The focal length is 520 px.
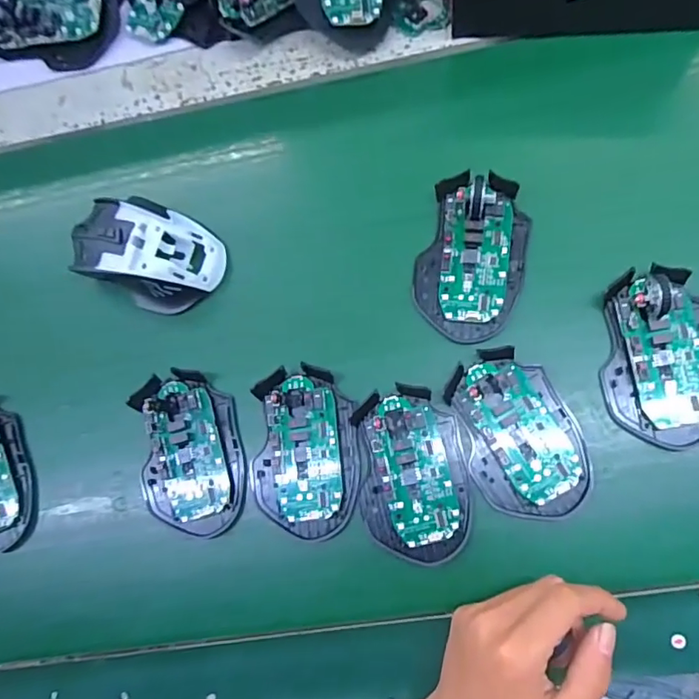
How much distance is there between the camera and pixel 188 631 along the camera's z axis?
1.138 feet

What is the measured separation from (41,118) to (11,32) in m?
0.073

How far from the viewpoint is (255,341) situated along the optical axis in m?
0.438

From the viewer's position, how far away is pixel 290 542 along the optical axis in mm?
342

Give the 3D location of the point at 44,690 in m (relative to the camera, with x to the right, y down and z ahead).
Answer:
(-0.210, 0.238, 0.349)

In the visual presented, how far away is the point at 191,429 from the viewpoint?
0.369 m

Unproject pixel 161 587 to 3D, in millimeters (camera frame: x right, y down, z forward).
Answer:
(-133, 171, 360)

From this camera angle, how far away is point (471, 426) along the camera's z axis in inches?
13.15

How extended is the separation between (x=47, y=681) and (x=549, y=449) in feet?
1.252

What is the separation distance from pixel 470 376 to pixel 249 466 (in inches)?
6.51

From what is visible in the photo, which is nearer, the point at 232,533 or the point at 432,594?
the point at 432,594

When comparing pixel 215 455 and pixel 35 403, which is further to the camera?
pixel 35 403

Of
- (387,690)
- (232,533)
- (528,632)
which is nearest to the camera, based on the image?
(528,632)

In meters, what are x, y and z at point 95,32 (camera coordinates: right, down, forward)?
(-0.202, -0.250, 0.473)

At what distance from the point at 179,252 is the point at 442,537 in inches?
10.79

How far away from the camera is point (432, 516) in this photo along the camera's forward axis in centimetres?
32.6

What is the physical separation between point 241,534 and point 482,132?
374mm

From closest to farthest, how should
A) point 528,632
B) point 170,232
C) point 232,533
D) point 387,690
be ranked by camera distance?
point 528,632, point 387,690, point 232,533, point 170,232

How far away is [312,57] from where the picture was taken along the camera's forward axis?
440 mm

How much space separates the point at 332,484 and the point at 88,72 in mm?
395

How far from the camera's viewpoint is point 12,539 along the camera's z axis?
38.3 centimetres

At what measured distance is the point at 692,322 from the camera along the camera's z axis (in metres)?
0.325

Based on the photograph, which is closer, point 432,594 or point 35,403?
point 432,594
